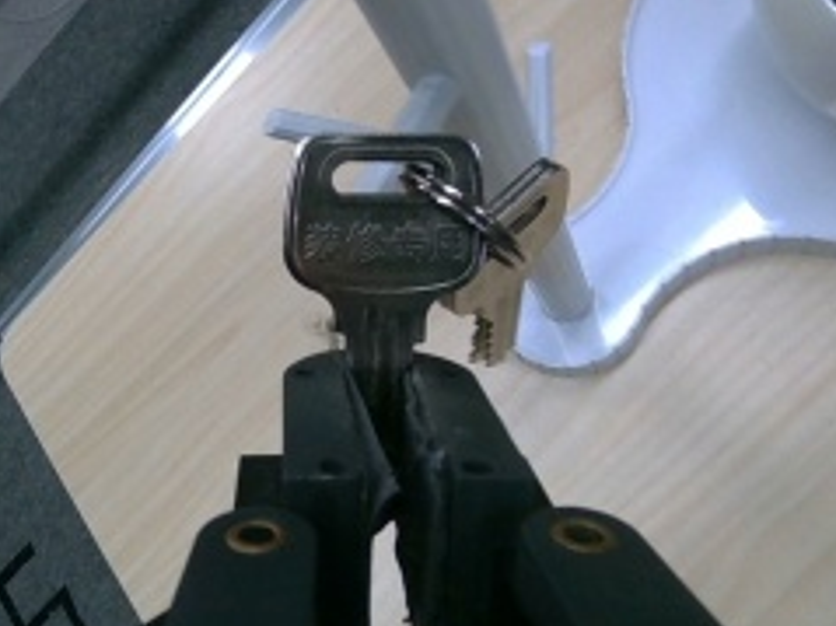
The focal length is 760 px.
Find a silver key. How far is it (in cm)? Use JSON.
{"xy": [379, 250], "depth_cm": 10.5}
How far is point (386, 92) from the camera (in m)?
0.35
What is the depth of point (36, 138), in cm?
125.9
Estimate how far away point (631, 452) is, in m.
0.28
